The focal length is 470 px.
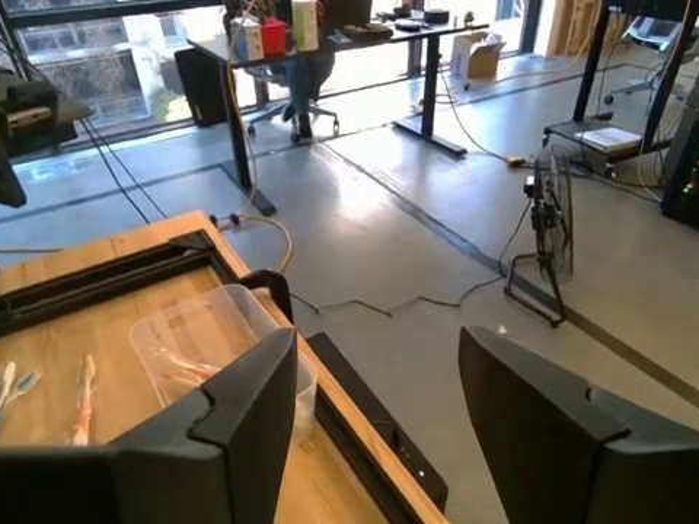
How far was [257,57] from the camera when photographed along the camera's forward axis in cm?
215.0

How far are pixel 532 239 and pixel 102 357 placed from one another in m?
2.156

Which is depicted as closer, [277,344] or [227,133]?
[277,344]

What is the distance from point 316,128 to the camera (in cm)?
366.5

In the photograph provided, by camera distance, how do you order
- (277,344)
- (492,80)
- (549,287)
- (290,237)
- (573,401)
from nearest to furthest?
(573,401) < (277,344) < (549,287) < (290,237) < (492,80)

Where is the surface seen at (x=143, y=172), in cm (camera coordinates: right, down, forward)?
(-137.2, -59.6, 310.3)

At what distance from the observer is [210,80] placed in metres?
3.408

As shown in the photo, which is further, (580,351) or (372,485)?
(580,351)

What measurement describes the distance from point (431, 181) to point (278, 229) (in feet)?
3.341

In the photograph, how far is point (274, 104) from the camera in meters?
3.665

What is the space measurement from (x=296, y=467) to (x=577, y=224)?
93.46 inches

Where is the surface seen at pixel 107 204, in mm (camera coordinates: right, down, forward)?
(-1438, -341, 2758)

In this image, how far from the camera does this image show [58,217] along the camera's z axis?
263.6cm

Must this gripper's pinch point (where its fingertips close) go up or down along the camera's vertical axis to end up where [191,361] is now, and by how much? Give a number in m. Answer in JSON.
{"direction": "down", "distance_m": 0.105}

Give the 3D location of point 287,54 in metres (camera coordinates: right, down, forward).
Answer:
(-0.291, -0.974, 2.199)

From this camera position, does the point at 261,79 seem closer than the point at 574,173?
No

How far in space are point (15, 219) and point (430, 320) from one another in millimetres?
2392

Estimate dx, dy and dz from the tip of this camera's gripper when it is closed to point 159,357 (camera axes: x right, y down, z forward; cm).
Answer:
(-24.6, 10.1, 47.3)

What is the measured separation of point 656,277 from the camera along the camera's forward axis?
2.085m

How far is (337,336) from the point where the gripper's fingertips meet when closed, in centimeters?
175.4

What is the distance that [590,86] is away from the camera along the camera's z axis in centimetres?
314.2

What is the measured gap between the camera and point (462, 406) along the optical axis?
5.097 ft

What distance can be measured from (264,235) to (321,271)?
0.446 m

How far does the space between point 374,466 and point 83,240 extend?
2460 mm

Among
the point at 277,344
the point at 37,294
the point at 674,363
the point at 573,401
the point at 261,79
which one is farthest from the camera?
the point at 261,79

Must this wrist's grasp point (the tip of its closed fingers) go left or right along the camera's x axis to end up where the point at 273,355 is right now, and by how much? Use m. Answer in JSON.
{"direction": "left", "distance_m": 0.023}

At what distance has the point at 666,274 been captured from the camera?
2103 millimetres
